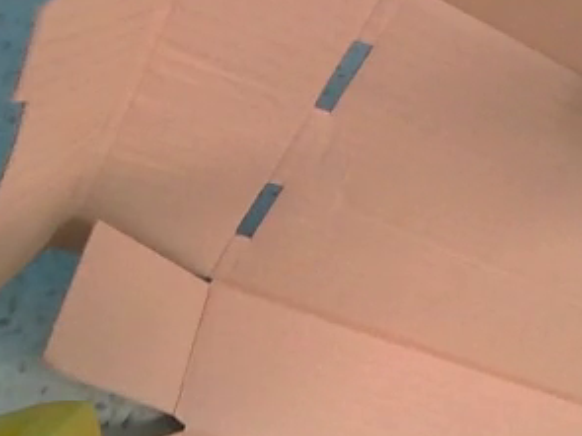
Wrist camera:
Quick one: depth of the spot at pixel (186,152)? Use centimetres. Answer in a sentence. The spot at pixel (186,152) lies at roughly 18.8 cm from the camera.
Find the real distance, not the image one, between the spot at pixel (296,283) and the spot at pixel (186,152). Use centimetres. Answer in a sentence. The segment joining the spot at pixel (296,283) and the spot at pixel (186,152) has a length of 5.3 cm.
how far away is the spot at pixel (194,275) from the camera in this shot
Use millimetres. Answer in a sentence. The range from the camera to the spot at pixel (194,275) is 214 mm.
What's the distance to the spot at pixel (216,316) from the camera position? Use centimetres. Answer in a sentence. In this image, the depth of the spot at pixel (216,316) is roughly 21.7 cm.
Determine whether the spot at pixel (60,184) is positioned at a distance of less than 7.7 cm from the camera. No
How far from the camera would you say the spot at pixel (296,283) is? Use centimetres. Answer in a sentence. The spot at pixel (296,283) appears at a camera distance of 21.8 cm.
